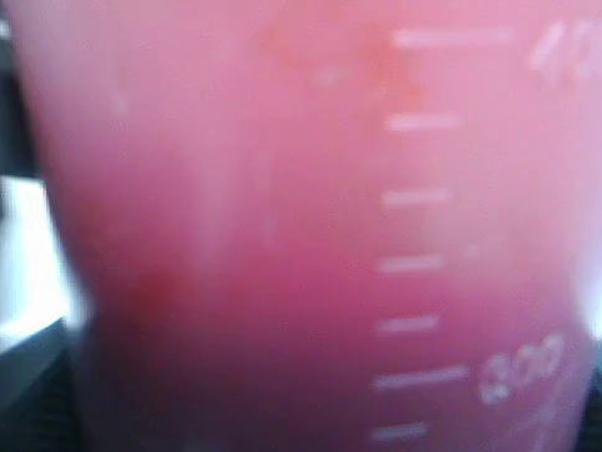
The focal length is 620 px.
Looking at this photo, what's the depth of the surface at column 463, row 391 in mm? Tell me briefly.
Answer: The camera is 63 mm from the surface at column 463, row 391.
Tell me the distance from the viewpoint to the surface at column 147, row 413. Measure in mm. Tell me briefly.
Answer: The surface at column 147, row 413 sits about 69 mm away.
I'd like to know the distance between the surface at column 477, row 442 and the surface at column 304, row 423. Measure in mm. Tell me briefly.
Answer: I'd say 17 mm.
Tell me if the surface at column 188, row 433 is nearer to the camera than 30 mm. (Y/N)
Answer: N
What's the distance from my viewpoint to the surface at column 304, row 423 in mm? Tell me briefly.
Answer: Its depth is about 61 mm.
